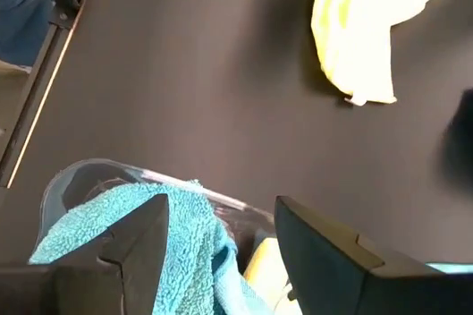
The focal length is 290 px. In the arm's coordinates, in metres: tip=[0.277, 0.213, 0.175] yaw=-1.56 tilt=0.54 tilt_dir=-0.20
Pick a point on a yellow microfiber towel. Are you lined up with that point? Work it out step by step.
Yellow microfiber towel: pixel (355, 16)
Spot straight below the gripper: (186, 206)
Offset right in the picture ≈ 0.189 m
Offset up in the picture ≈ 0.212 m
Picture right, in the arm's axes = (cos(yaw), sin(yaw)) = (cos(-1.56), sin(-1.56)) = (0.011, -1.000)
Picture up, in the arm's axes = (-sin(yaw), cos(yaw)) = (1.000, 0.011)
Move = offset right · picture right + offset up · picture up = 0.189 · (0.011, -1.000) + 0.212 · (1.000, 0.011) = (0.214, -0.187) m
New position = tip + move = (0.277, 0.213) + (0.214, -0.187) = (0.491, 0.026) m
Distance to move = √(0.214² + (-0.187)²) = 0.284 m
Lined up (within 0.02 m)? 0.284 ≥ 0.02, so no
